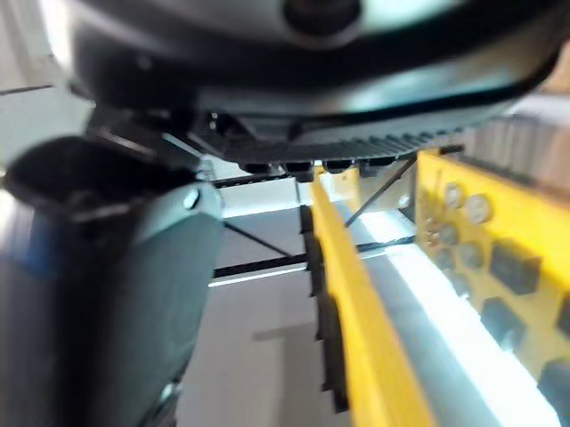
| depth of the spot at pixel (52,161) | 46 mm |
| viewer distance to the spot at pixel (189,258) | 68 mm |
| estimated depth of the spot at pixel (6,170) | 42 mm |
